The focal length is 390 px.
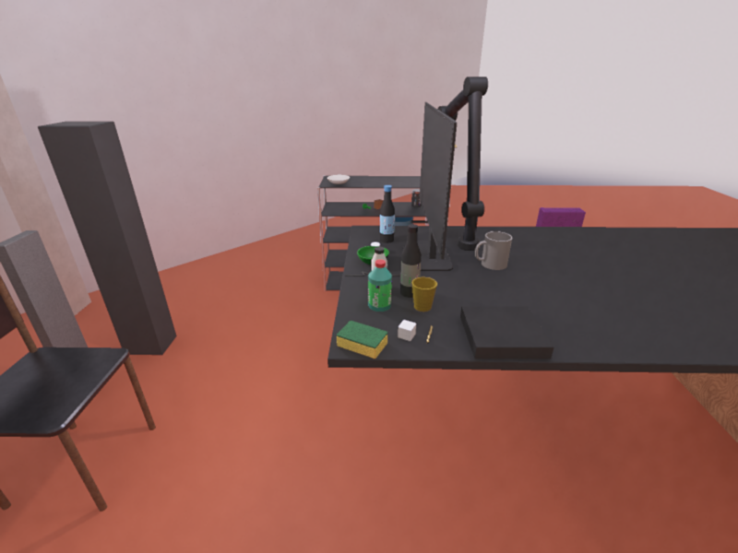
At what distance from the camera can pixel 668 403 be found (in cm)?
197.9

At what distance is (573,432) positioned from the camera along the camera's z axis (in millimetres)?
1823

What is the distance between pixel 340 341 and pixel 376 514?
88.6cm

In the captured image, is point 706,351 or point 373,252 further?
point 373,252

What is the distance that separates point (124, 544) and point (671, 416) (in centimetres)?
241.4

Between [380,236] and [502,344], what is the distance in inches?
31.14

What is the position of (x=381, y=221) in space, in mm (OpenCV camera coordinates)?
(51, -224, 1596)

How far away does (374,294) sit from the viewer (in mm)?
1150

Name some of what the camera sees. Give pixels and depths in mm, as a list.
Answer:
- monitor (436, 185): 1238 mm
- cube (407, 330): 1036 mm
- bottle (380, 288): 1136 mm

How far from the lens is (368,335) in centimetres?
100.9

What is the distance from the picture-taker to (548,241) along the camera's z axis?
163.4 centimetres

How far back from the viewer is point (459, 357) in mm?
991

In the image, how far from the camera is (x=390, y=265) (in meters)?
1.443

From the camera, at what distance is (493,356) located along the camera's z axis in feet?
3.212

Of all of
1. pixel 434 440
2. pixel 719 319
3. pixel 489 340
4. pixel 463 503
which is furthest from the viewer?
pixel 434 440

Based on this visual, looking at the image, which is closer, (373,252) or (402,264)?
(402,264)

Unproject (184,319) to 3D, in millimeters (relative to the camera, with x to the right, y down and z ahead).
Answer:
(-1244, 290, 2649)

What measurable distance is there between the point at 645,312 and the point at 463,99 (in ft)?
3.104
